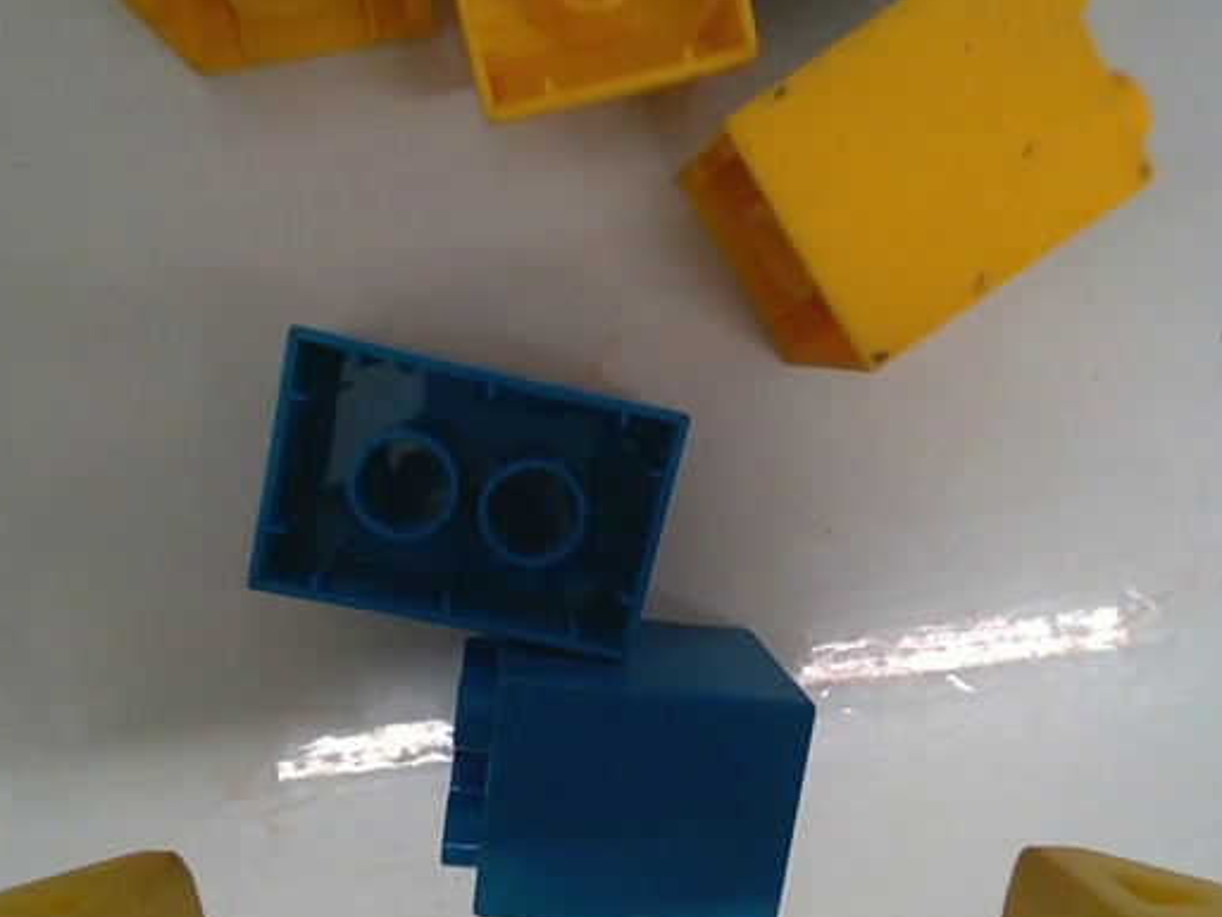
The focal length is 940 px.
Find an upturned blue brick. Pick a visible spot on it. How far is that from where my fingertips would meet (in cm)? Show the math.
Where the fingertips would meet: pixel (600, 900), depth ~ 9.4 cm
Upturned blue brick: pixel (465, 487), depth ~ 11.8 cm
Ahead = object depth - fingertip depth = 11.8 - 9.4 = 2.4 cm
Right of the fingertips ~ -1.7 cm
Down from the fingertips ~ -4.3 cm
Total distance = sqrt(ahead**2 + right**2 + down**2) = sqrt(2.4**2 + (-1.7)**2 + (-4.3)**2) = 5.2 cm
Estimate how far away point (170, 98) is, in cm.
12.2
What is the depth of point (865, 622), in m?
0.145
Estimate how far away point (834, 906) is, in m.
0.155
